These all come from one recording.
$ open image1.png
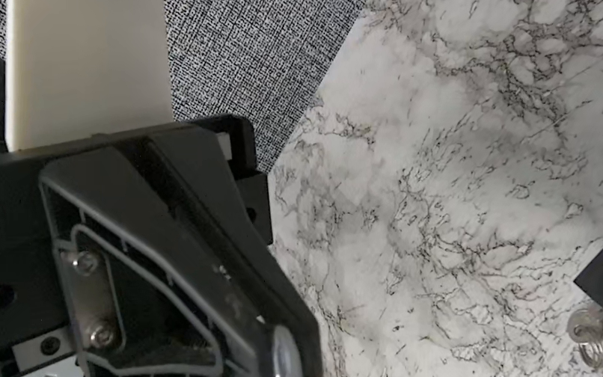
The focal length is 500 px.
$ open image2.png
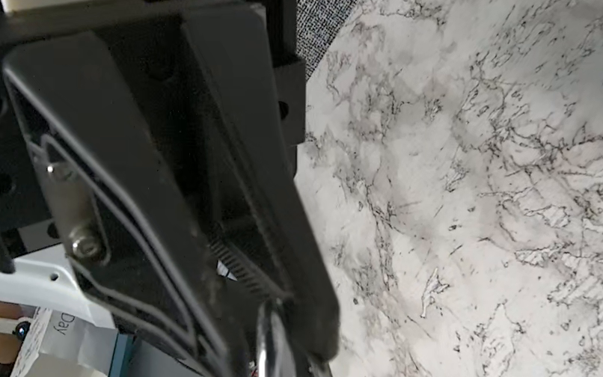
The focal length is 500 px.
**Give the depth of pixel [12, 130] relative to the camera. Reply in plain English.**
The camera is 11.8 cm from pixel [12, 130].

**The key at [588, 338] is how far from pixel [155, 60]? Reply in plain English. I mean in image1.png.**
Roughly 22.0 cm in a straight line.

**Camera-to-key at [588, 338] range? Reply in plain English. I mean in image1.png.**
Somewhere near 23.3 cm.

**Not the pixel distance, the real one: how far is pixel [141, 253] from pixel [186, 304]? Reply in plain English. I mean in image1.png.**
Somewhere around 1.9 cm.

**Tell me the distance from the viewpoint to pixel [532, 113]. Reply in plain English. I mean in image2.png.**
Approximately 31.2 cm.

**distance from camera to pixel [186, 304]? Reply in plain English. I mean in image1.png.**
Estimated at 10.5 cm.

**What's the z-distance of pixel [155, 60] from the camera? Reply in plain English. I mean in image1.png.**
15.3 cm.

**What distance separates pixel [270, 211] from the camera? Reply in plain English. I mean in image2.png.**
I'd estimate 9.4 cm.

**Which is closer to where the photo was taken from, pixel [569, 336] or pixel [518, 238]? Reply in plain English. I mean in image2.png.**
Pixel [569, 336], I think.

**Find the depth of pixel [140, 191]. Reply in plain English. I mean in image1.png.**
12.3 cm, roughly.

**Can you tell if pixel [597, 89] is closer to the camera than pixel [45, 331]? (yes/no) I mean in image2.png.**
yes

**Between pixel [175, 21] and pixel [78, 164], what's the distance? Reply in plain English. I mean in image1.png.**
Best guess: 54.5 cm.

